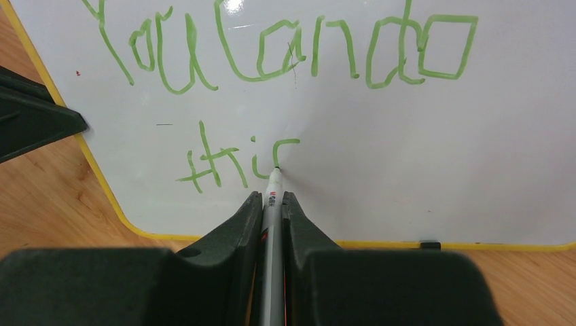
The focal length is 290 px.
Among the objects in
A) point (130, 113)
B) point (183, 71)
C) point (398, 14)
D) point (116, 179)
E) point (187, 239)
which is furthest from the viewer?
point (187, 239)

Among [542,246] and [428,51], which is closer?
[428,51]

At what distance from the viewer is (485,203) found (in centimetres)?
18.6

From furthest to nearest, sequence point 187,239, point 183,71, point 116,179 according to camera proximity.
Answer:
point 187,239
point 116,179
point 183,71

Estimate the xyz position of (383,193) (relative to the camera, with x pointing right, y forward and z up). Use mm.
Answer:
(65, 193, -21)

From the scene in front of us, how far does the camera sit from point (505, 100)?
15.0 centimetres

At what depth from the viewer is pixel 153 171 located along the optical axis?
0.689 feet

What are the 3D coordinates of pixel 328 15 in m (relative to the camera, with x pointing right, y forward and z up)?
(0.021, 0.140, 0.070)

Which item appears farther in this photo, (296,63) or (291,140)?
(291,140)

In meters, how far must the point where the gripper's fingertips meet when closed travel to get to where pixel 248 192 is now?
0.063

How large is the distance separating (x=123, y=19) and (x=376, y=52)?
135mm

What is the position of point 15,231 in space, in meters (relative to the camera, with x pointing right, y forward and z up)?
(-0.280, 0.300, -0.073)

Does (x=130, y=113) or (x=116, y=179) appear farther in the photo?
(x=116, y=179)

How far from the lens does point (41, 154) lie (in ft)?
1.082

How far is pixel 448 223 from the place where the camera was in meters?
0.199

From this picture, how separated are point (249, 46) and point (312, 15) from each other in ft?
0.117

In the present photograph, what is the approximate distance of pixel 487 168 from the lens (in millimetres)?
173

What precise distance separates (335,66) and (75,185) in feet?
0.998

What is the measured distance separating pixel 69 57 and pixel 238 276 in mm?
175

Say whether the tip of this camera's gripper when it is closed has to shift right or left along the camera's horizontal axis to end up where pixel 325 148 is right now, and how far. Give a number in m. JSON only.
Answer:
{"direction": "right", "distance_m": 0.031}

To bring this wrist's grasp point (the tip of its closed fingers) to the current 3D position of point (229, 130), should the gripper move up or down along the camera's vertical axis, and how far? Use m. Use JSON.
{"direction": "up", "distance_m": 0.039}

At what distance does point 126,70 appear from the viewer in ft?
0.560

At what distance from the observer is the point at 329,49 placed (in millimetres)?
149

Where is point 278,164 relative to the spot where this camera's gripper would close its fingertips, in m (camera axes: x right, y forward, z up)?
(0.002, 0.043, 0.018)

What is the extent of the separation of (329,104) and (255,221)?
0.285 feet

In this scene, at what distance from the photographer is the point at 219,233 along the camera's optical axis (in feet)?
0.305
